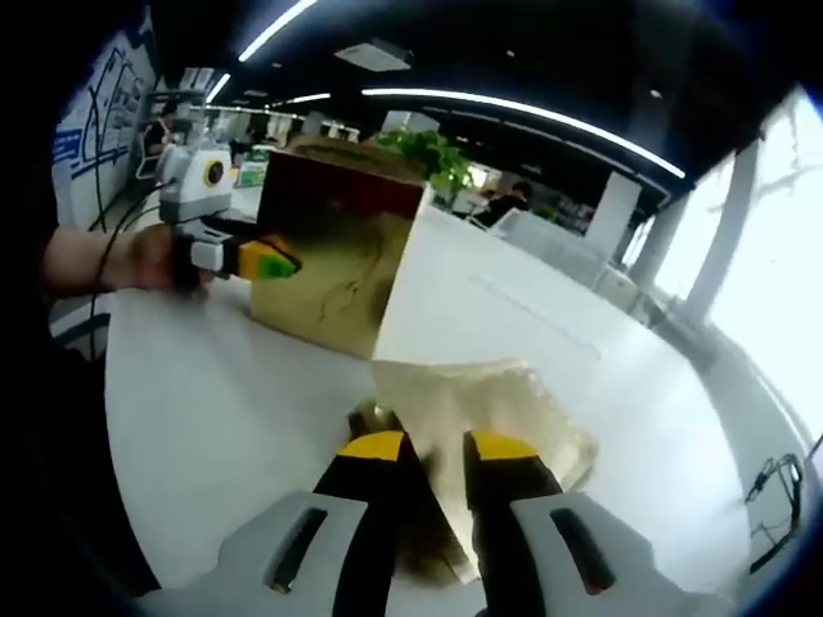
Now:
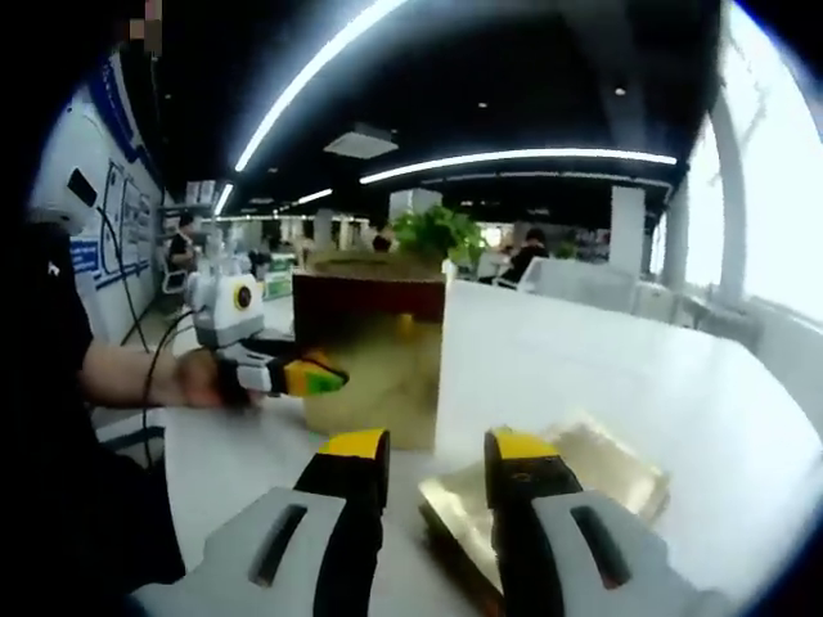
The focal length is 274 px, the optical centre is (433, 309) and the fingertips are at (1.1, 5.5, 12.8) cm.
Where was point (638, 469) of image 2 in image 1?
[570, 436]
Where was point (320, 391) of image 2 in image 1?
[270, 275]
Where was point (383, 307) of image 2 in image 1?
[354, 201]
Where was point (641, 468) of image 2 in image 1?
[572, 436]
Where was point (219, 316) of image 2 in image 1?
[186, 190]
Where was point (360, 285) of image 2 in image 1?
[336, 171]
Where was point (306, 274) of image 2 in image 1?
[284, 153]
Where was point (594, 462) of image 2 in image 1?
[528, 416]
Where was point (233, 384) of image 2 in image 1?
[185, 262]
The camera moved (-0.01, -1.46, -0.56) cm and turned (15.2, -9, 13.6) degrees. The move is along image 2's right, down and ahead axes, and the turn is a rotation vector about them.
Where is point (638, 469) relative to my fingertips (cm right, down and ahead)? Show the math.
Same point in image 1: (570, 436)
Lens distortion: too large to triangulate
Depth ~ 14.3 cm
Right of the camera ~ 16.5 cm
Down from the camera ~ 12.9 cm
Offset = (right, down, depth) - fingertips = (16.5, 12.9, 14.3) - (1.1, 5.5, 12.8) = (15.4, 7.4, 1.5) cm
Between the fingers? no
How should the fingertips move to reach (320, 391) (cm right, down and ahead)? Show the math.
Same point in image 1: (270, 275)
Lens distortion: too large to triangulate
Depth ~ 20.0 cm
Right of the camera ~ -9.1 cm
Down from the camera ~ 6.6 cm
Offset = (right, down, depth) - fingertips = (-9.1, 6.6, 20.0) - (1.1, 5.5, 12.8) = (-10.2, 1.1, 7.2) cm
Between the fingers? no
